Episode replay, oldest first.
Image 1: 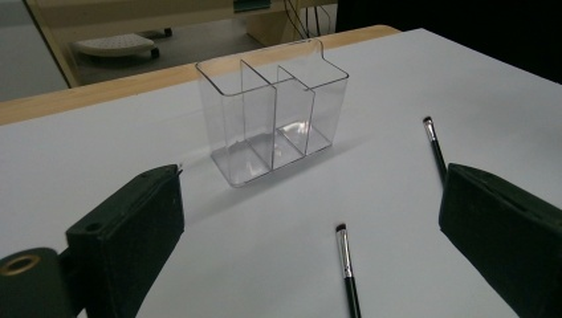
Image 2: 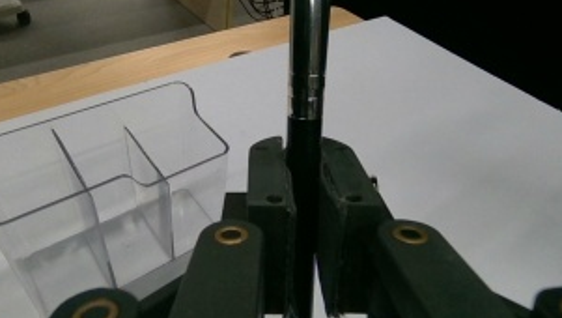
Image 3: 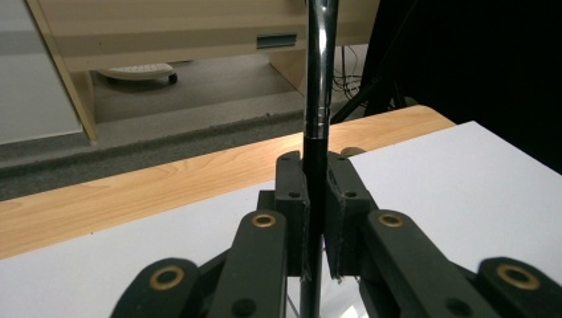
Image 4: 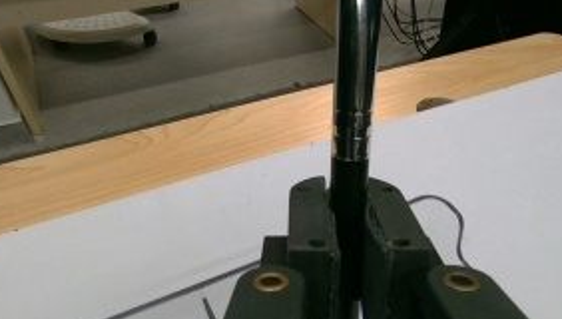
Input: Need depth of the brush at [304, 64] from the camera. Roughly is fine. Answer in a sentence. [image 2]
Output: The distance from the camera to the brush at [304, 64] is 89 mm.
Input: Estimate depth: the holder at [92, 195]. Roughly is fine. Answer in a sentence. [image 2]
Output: The range from the camera to the holder at [92, 195] is 192 mm.
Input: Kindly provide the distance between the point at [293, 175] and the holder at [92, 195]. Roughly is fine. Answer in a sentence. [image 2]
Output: In the real scene, the point at [293, 175] and the holder at [92, 195] are separated by 137 mm, point to point.
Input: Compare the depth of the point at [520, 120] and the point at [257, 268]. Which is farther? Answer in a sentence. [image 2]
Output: Between the point at [520, 120] and the point at [257, 268], the greater distance from the camera belongs to the point at [520, 120].
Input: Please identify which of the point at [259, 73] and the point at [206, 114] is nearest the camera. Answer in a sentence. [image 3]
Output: From the camera's viewpoint, the closer of the point at [259, 73] and the point at [206, 114] is the point at [206, 114].
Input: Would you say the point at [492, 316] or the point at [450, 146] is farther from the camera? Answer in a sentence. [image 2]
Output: Of the point at [492, 316] and the point at [450, 146], the one farther from the camera is the point at [450, 146].
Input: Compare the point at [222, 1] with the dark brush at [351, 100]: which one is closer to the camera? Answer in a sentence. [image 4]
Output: Of the two, the point at [222, 1] and the dark brush at [351, 100], the one nearest the camera is the dark brush at [351, 100].
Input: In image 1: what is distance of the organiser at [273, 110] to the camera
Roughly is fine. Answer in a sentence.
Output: The z-distance from the camera to the organiser at [273, 110] is 237 mm.
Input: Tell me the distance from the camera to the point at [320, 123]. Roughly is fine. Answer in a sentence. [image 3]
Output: The photo places the point at [320, 123] at a depth of 93 mm.
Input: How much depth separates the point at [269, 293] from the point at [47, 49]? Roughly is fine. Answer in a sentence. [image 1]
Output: Relative to the camera, the point at [47, 49] is deeper than the point at [269, 293] by 902 mm.
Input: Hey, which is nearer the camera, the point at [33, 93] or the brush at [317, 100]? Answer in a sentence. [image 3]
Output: From the camera's viewpoint, the closer of the point at [33, 93] and the brush at [317, 100] is the brush at [317, 100].
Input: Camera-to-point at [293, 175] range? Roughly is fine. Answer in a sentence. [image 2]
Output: The estimated depth of the point at [293, 175] from the camera is 94 mm.
